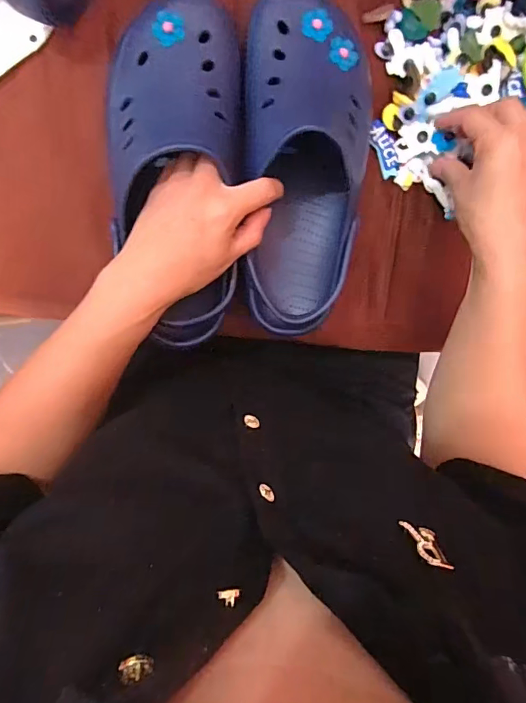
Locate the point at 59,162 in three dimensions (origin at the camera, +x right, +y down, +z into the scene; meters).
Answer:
(-0.191, -0.177, 0.419)

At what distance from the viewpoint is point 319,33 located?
14.27 inches

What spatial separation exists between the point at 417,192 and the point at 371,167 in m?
0.053

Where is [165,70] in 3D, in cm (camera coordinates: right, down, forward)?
(-7.8, -22.5, 35.6)

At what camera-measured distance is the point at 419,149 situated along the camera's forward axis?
1.404 feet

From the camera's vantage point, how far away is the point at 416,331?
1.476 feet

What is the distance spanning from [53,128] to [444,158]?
36.9cm

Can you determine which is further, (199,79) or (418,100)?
(418,100)

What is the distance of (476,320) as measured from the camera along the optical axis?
1.290 feet

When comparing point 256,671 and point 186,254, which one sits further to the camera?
point 186,254

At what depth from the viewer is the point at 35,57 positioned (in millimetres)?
394

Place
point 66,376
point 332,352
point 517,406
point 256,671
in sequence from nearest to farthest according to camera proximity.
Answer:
point 256,671, point 66,376, point 517,406, point 332,352

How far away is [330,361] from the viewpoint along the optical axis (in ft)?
1.633

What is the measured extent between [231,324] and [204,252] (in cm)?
11.1

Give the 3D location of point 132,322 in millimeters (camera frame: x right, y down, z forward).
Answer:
(-100, -22, 345)

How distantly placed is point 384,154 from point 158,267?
25.4 centimetres

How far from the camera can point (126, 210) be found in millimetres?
356

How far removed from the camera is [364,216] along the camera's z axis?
0.450 metres

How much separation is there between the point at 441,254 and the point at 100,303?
1.085 feet

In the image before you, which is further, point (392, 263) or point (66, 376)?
point (392, 263)

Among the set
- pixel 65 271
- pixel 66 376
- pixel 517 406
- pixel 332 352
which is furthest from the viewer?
pixel 332 352

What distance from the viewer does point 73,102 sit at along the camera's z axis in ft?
1.343

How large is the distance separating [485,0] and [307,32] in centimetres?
19.7
